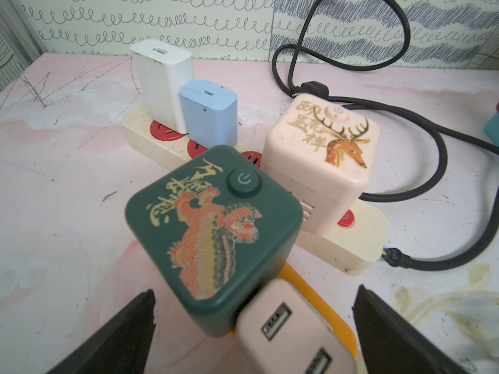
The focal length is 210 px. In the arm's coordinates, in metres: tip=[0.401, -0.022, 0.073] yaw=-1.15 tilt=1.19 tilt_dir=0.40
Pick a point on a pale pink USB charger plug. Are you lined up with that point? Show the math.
Pale pink USB charger plug: pixel (285, 330)
Going straight down, the gripper lands at: (256, 303)
Gap right in the picture ≈ 0.010 m
Gap up in the picture ≈ -0.012 m
Picture right, in the arm's axes = (cos(yaw), sin(yaw)) = (cos(-1.15), sin(-1.15)) = (0.408, -0.913)
Picture up, in the arm's axes = (-sin(yaw), cos(yaw)) = (0.913, 0.408)
Move = gap right · picture right + gap up · picture up = 0.010 · (0.408, -0.913) + (-0.012) · (0.913, 0.408) = (-0.007, -0.014) m
New position = tip + move = (0.401, -0.022) + (-0.007, -0.014) = (0.394, -0.036) m
Distance to move = √((-0.007)² + (-0.014)²) = 0.016 m
Lined up (within 0.02 m)? 0.016 < 0.02, so yes
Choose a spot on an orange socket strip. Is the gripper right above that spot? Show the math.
Orange socket strip: pixel (334, 314)
Going straight down, the gripper lands at: (256, 303)
Gap right in the picture ≈ 0.044 m
Gap up in the picture ≈ 0.001 m
Picture right, in the arm's axes = (cos(yaw), sin(yaw)) = (cos(-1.15), sin(-1.15)) = (0.408, -0.913)
Picture up, in the arm's axes = (-sin(yaw), cos(yaw)) = (0.913, 0.408)
Move = gap right · picture right + gap up · picture up = 0.044 · (0.408, -0.913) + 0.001 · (0.913, 0.408) = (0.019, -0.040) m
New position = tip + move = (0.401, -0.022) + (0.019, -0.040) = (0.420, -0.062) m
Distance to move = √(0.019² + (-0.040)²) = 0.044 m
Lined up (within 0.02 m)? 0.044 ≥ 0.02, so no
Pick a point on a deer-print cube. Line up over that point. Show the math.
Deer-print cube: pixel (320, 153)
Going straight down, the gripper lands at: (256, 303)
Gap right in the picture ≈ 0.031 m
Gap up in the picture ≈ 0.055 m
Picture right, in the arm's axes = (cos(yaw), sin(yaw)) = (cos(-1.15), sin(-1.15)) = (0.408, -0.913)
Picture up, in the arm's axes = (-sin(yaw), cos(yaw)) = (0.913, 0.408)
Move = gap right · picture right + gap up · picture up = 0.031 · (0.408, -0.913) + 0.055 · (0.913, 0.408) = (0.063, -0.006) m
New position = tip + move = (0.401, -0.022) + (0.063, -0.006) = (0.464, -0.028) m
Distance to move = √(0.063² + (-0.006)²) = 0.063 m
Lined up to begin with (within 0.02 m)? 0.063 ≥ 0.02, so no
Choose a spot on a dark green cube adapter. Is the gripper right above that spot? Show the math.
Dark green cube adapter: pixel (213, 229)
Going straight down, the gripper lands at: (256, 303)
Gap right in the picture ≈ -0.017 m
Gap up in the picture ≈ 0.014 m
Picture right, in the arm's axes = (cos(yaw), sin(yaw)) = (cos(-1.15), sin(-1.15)) = (0.408, -0.913)
Picture up, in the arm's axes = (-sin(yaw), cos(yaw)) = (0.913, 0.408)
Move = gap right · picture right + gap up · picture up = -0.017 · (0.408, -0.913) + 0.014 · (0.913, 0.408) = (0.006, 0.021) m
New position = tip + move = (0.401, -0.022) + (0.006, 0.021) = (0.407, -0.001) m
Distance to move = √(0.006² + 0.021²) = 0.022 m
Lined up (within 0.02 m)? 0.022 ≥ 0.02, so no
